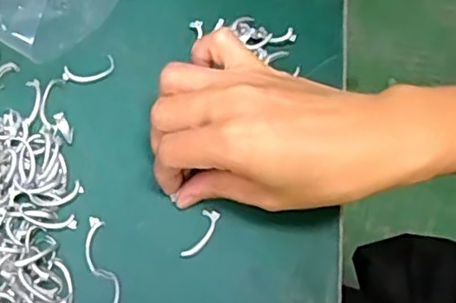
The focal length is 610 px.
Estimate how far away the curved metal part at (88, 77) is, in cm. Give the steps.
Edges: (61, 78), (114, 66)
Actual span ≈ 3.2 cm
Span in the image = sqrt((114 - 61)^2 + (78 - 66)^2) = 54 px
Depth = focal length * actual span / span in the image = 610 * 3.2 / 54 = 36.1 cm
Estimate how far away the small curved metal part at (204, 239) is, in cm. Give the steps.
Edges: (214, 209), (188, 258)
Actual span ≈ 3.0 cm
Span in the image = sqrt((214 - 188)^2 + (258 - 209)^2) = 55 px
Depth = focal length * actual span / span in the image = 610 * 3.0 / 55 = 33.3 cm
